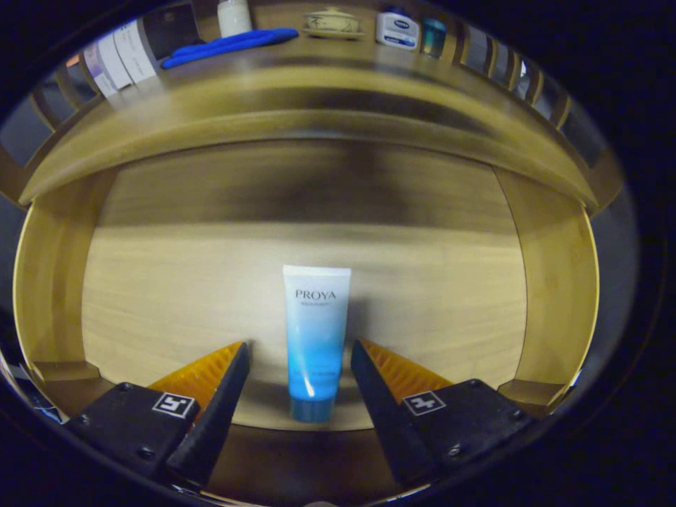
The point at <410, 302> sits 15 centimetres from the camera.
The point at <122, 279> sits 13 centimetres from the camera.
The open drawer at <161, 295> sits 13 centimetres from the camera.
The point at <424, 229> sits 17 centimetres from the camera.
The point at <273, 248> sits 15 centimetres from the camera.
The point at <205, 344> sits 13 centimetres from the camera.
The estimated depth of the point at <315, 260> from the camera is 15 centimetres.
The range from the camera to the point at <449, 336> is 14 centimetres.
